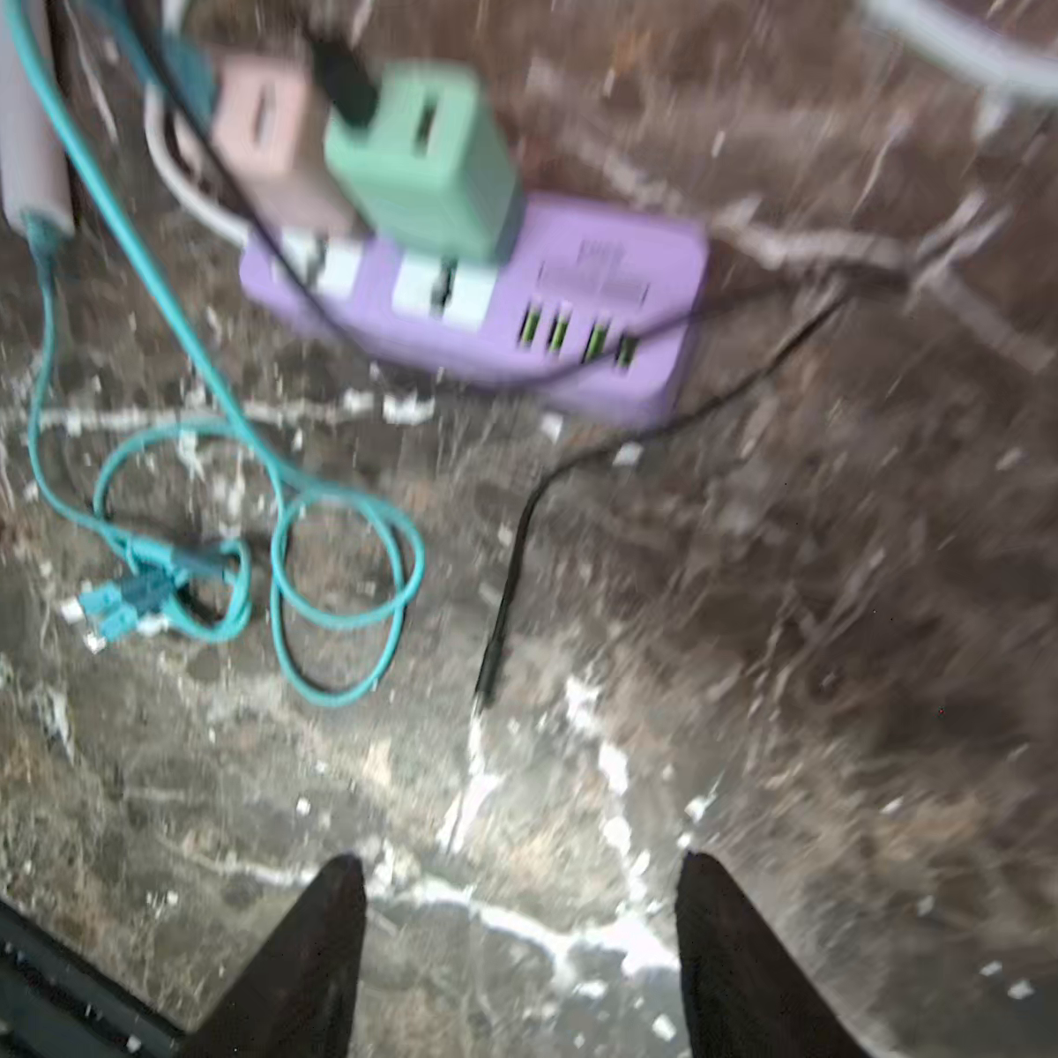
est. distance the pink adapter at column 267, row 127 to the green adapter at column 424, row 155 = 4.7 centimeters
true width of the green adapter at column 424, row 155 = 4.5 centimeters
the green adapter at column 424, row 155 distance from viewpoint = 14.8 centimeters
